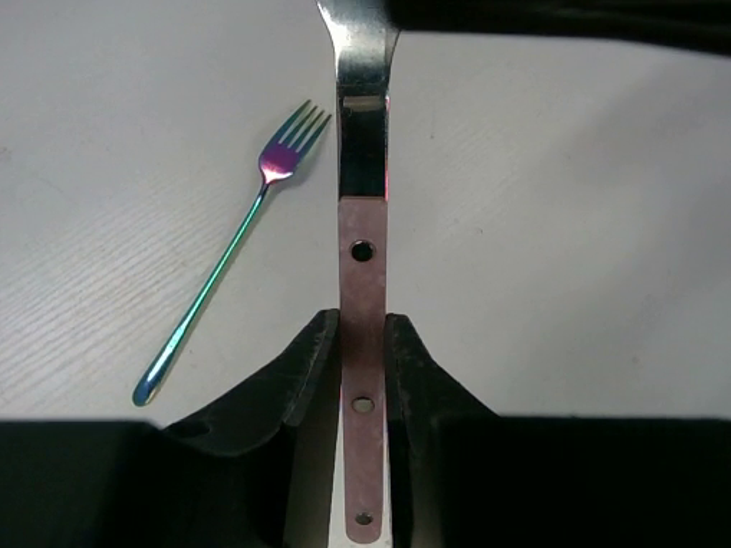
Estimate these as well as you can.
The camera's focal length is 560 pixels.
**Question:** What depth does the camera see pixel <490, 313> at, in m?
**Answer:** Around 0.353 metres.

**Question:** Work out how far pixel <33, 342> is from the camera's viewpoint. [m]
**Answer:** It's 0.331 metres away.

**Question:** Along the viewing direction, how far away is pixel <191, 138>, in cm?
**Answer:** Its depth is about 34.8 centimetres.

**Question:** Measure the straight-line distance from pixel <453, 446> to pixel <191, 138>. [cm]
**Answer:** It's about 34.7 centimetres.

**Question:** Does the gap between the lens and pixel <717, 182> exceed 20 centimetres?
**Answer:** Yes.

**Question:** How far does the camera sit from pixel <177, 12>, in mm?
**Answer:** I'd say 355 millimetres.

